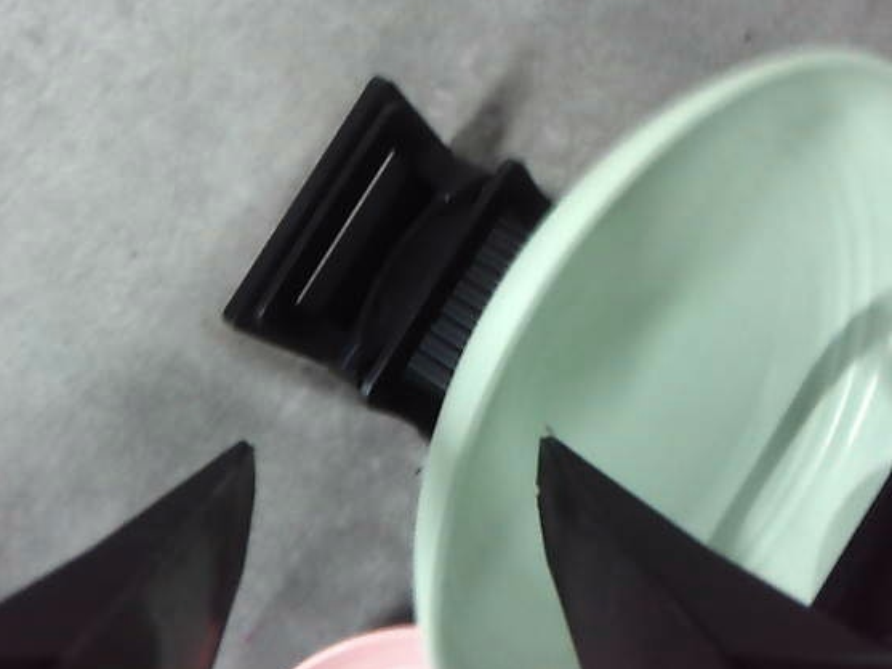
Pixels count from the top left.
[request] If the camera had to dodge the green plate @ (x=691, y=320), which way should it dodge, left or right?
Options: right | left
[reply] left
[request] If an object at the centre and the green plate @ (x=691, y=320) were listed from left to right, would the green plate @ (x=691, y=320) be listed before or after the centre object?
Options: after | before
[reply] after
